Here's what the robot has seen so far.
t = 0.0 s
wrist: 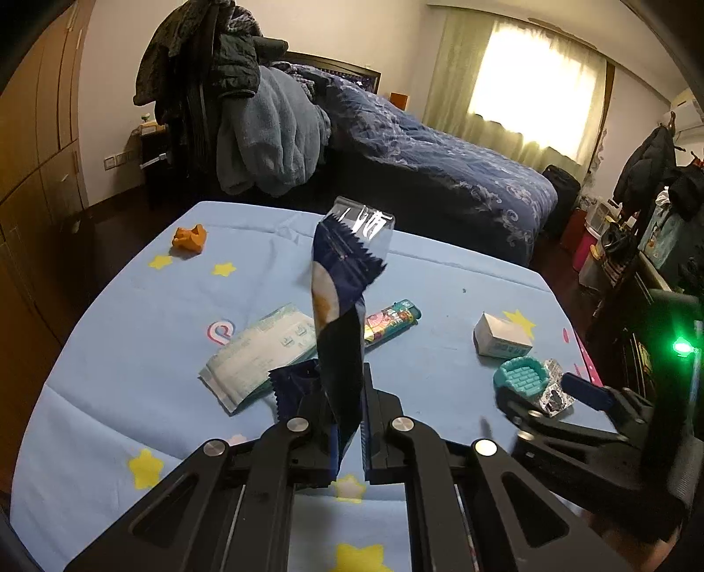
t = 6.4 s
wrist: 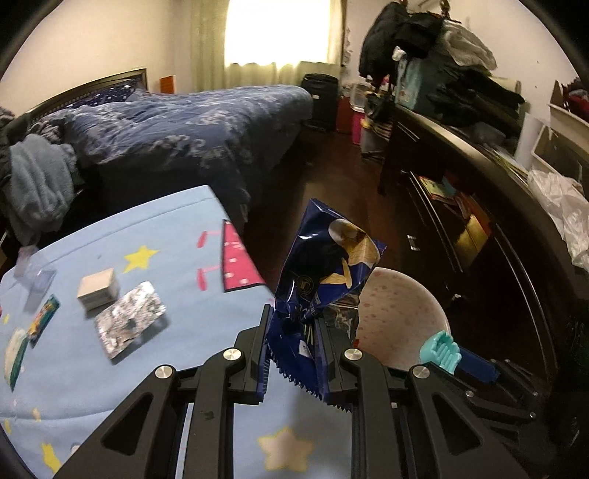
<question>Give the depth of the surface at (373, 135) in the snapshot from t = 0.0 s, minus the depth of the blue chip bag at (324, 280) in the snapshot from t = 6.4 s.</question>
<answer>54.9 cm</answer>
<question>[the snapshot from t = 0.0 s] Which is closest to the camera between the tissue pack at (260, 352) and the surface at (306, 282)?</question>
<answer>the tissue pack at (260, 352)</answer>
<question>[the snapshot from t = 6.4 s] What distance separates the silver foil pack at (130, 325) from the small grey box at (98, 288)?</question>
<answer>~5.9 cm</answer>
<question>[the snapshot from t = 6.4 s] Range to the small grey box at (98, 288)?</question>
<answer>~17.2 cm</answer>
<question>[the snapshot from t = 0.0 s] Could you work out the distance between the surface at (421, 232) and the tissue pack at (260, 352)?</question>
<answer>~59.1 cm</answer>
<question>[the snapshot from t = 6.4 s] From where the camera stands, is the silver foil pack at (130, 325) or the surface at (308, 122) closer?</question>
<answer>the silver foil pack at (130, 325)</answer>
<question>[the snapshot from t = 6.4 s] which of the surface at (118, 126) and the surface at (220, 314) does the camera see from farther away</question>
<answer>the surface at (118, 126)</answer>
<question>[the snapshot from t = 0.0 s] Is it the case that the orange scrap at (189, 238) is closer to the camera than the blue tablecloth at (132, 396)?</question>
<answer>no</answer>
